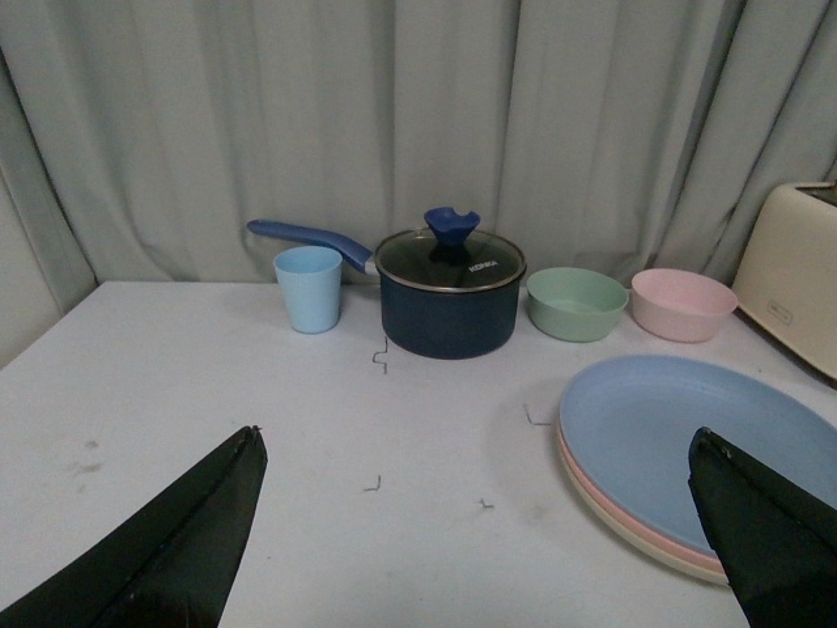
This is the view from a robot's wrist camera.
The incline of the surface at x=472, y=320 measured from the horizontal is 81°.
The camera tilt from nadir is 61°.
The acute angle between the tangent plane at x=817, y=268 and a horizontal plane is 90°.
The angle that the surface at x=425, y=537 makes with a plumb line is 90°.
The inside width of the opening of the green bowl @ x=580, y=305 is 0.111 m.
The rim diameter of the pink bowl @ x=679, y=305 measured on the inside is 0.112 m.
